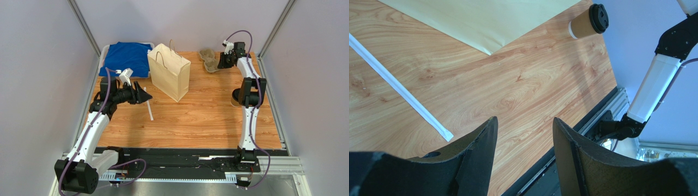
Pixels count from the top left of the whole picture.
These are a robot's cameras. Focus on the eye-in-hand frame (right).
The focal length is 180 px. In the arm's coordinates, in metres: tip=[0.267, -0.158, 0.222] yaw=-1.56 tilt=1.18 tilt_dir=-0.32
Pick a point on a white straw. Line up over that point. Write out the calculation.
White straw: at (398, 87)
Spot straight below the gripper: (450, 127)
Offset right in the image ≈ -0.084 m
Offset up in the image ≈ 0.058 m
Image right, in the arm's axes = (cos(yaw), sin(yaw)) = (cos(-1.56), sin(-1.56)) = (0.011, -1.000)
Image up, in the arm's axes = (-sin(yaw), cos(yaw)) = (1.000, 0.011)
Move = offset right * image right + offset up * image up = -0.084 * (0.011, -1.000) + 0.058 * (1.000, 0.011) = (0.057, 0.085) m
New position = tip + move = (0.267, -0.158) + (0.057, 0.085) = (0.324, -0.073) m
Length of the move = sqrt(0.057^2 + 0.085^2) = 0.102 m
Already lined up (within 0.02 m)? 0.102 >= 0.02, so no
